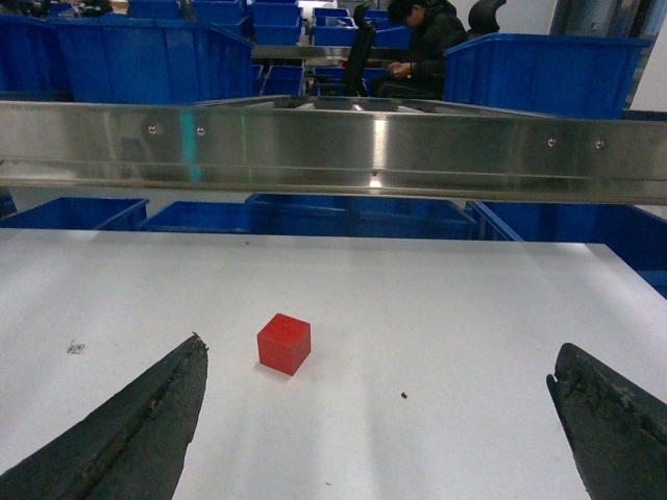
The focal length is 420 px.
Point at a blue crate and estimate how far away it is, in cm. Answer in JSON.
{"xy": [577, 77], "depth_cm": 89.9}
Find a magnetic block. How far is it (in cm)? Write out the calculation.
Pixel: (283, 341)
Edge pixels: (259, 333), (309, 353)
Size in pixels = √((309 − 259)² + (353 − 333)²) = 54 px
Real size ≈ 4.9 cm
Depth = focal length × real size ÷ size in pixels = 420 × 4.9 ÷ 54 = 38.1 cm
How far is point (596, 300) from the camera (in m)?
0.485
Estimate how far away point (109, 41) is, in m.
0.883
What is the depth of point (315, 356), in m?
0.388
